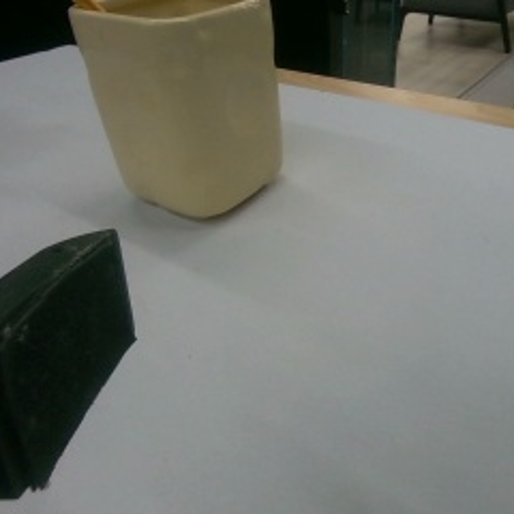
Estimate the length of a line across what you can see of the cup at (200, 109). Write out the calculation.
Actual size ≈ 10.0 cm
Edge pixels: (97, 109), (279, 109)
Size in the image = 279 - 97 = 182 px
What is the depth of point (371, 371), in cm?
18.9
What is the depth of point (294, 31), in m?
1.443
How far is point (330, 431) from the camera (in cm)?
16.8
